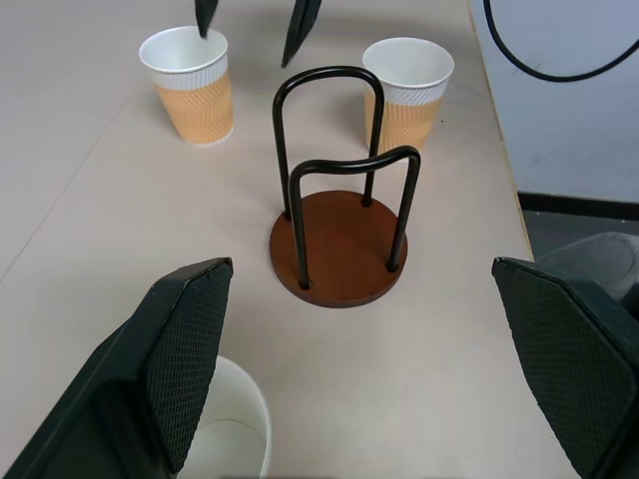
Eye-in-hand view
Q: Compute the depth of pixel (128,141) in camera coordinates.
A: Somewhere near 39.0 centimetres.
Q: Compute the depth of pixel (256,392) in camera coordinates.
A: Somewhere near 18.0 centimetres.
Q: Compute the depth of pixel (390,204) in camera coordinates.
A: Somewhere near 33.2 centimetres.
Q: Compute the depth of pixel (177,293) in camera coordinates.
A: Somewhere near 7.3 centimetres.
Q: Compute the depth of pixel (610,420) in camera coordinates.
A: Somewhere near 6.2 centimetres.
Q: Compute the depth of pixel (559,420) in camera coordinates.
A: Somewhere near 7.5 centimetres.
